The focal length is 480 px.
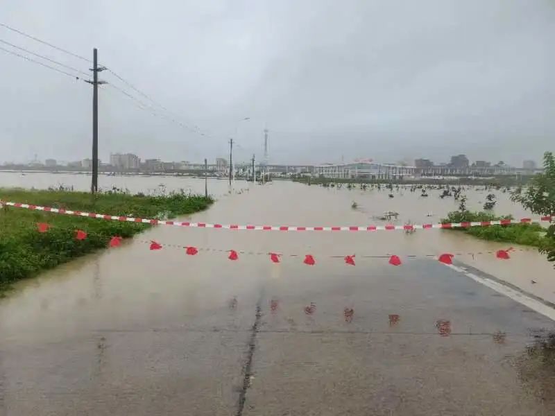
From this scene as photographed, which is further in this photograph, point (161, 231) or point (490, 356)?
point (161, 231)

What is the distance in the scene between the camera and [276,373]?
4609mm

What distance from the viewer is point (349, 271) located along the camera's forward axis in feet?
32.8

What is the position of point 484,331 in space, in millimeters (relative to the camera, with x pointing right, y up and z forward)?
(2560, -1531, 5973)

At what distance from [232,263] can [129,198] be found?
760 inches

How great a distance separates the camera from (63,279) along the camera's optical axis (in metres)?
8.73

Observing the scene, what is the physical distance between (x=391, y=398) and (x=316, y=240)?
35.8 feet

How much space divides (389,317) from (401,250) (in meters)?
6.82

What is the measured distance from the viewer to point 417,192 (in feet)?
226

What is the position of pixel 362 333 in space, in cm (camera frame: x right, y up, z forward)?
(102, -152, 582)

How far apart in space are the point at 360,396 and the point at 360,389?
147mm

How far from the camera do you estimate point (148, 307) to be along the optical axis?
7012mm

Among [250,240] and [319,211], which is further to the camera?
[319,211]

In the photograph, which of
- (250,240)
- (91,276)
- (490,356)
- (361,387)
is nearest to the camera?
(361,387)

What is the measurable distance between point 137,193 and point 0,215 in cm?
2300

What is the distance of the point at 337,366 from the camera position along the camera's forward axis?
4770 millimetres

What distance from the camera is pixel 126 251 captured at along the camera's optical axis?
39.9 ft

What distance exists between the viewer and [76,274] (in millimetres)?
9242

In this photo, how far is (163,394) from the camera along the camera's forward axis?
4.13 metres

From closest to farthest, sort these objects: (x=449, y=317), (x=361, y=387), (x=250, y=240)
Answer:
(x=361, y=387), (x=449, y=317), (x=250, y=240)

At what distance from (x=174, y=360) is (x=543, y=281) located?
749 cm

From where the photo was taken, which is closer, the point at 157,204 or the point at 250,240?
the point at 250,240

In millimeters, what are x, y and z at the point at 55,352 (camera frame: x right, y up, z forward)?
(-2348, -1532, 5117)
